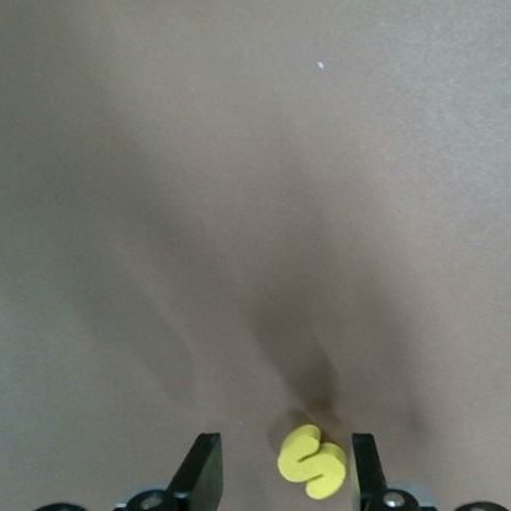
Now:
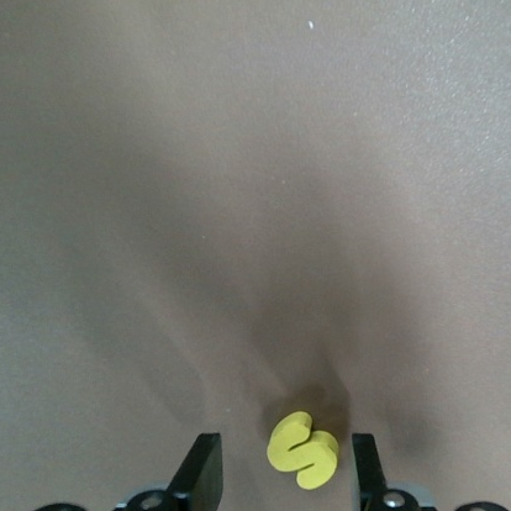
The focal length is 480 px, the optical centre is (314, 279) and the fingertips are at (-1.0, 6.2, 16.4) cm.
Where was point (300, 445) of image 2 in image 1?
[310, 457]
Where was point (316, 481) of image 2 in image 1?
[325, 492]
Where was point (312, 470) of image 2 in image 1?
[321, 481]
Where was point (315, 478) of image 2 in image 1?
[324, 488]
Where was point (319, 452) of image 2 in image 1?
[327, 463]
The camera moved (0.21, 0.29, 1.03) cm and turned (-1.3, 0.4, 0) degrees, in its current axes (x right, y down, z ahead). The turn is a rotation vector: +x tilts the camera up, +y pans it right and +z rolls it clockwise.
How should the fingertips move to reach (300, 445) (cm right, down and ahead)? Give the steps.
Match in image 1: (310, 457)
Lens distortion: small
Corrected for the turn = (310, 457) rotated by (1.3, -0.4, 0) degrees = (307, 445)
Disparity in x = 307 - 300 = 7 px, too small to triangulate
Depth: about 15.9 cm
Right of the camera = (x - centre x) * depth / focal length = (300 - 314) * 15.9 / 480 = -0.5 cm
Down from the camera = (y - centre y) * depth / focal length = (445 - 279) * 15.9 / 480 = 5.5 cm
From the fingertips = (right, down, depth) - fingertips = (-0.5, 5.5, 15.9) - (-1.0, 6.2, 16.4) = (0.5, -0.7, -0.5) cm
Would closing now pinch that exact spot? yes
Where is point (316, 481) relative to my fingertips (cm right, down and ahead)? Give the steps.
Match in image 1: (325, 492)
Lens distortion: small
Corrected for the turn = (325, 492) rotated by (1.3, -0.4, 0) degrees = (322, 479)
Disparity in x = 322 - 316 = 6 px, too small to triangulate
Depth: about 16.2 cm
Right of the camera = (x - centre x) * depth / focal length = (316 - 314) * 16.2 / 480 = 0.1 cm
Down from the camera = (y - centre y) * depth / focal length = (481 - 279) * 16.2 / 480 = 6.8 cm
From the fingertips = (right, down, depth) - fingertips = (0.1, 6.8, 16.2) - (-1.0, 6.2, 16.4) = (1.1, 0.6, -0.2) cm
Would closing now pinch that exact spot? yes
